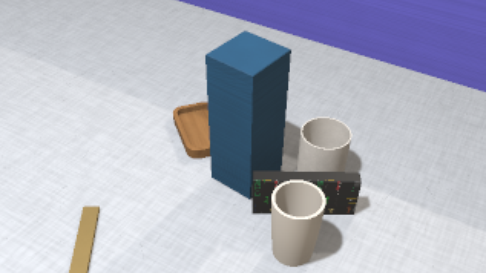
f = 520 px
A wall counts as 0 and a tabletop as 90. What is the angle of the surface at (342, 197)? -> 0 deg
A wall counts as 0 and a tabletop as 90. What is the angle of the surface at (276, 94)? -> 0 deg
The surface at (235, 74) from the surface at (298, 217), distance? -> 142 millimeters
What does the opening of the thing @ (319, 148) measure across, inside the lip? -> 53 millimeters
